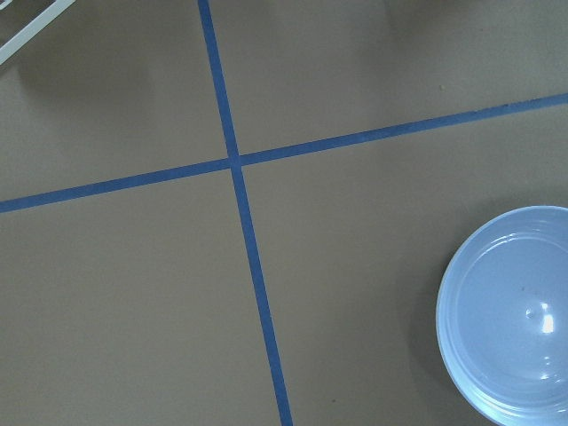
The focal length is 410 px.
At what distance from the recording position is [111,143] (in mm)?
371

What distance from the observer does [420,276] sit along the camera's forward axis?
1.255 feet

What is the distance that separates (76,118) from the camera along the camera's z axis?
14.60 inches

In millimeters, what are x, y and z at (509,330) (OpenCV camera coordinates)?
(209, 107, 381)

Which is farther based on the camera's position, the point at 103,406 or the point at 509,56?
the point at 509,56

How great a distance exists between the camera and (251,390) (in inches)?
14.41

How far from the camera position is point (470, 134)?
1.287ft

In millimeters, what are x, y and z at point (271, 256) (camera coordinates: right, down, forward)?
(-12, 37, 374)

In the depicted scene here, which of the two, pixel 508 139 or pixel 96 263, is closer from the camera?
pixel 96 263

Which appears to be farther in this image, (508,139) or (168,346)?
(508,139)

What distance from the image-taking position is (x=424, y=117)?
1.281 feet

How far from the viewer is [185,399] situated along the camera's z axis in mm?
362

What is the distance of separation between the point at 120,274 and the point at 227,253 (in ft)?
0.315

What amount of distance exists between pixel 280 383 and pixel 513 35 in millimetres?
398

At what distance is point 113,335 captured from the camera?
14.25 inches

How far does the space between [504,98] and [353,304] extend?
0.246 meters

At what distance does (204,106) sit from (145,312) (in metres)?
0.192

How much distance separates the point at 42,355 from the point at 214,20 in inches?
13.25

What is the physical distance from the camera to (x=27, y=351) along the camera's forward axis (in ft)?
1.170

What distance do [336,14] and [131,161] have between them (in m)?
0.236

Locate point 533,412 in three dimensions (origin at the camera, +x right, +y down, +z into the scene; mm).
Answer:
(226, 178, 371)
